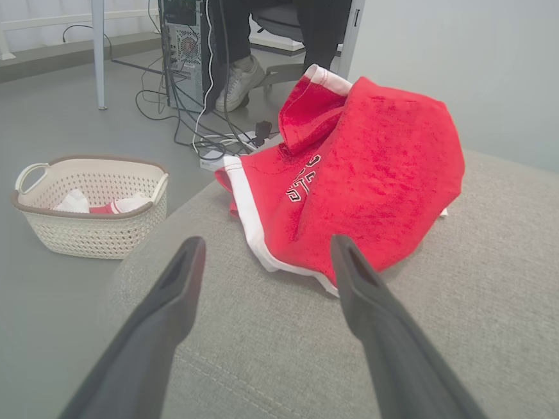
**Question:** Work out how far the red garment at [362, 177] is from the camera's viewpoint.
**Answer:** 24.2 cm from the camera.

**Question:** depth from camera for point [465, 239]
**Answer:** Somewhere near 28.7 cm.

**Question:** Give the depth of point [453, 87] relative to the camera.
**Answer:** It's about 69.9 cm away.

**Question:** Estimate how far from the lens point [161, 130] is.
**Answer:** The depth is 128.7 cm.

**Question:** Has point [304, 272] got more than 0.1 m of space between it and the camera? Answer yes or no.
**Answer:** Yes

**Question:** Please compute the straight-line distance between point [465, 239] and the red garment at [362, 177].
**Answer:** Best guess: 12.4 cm.

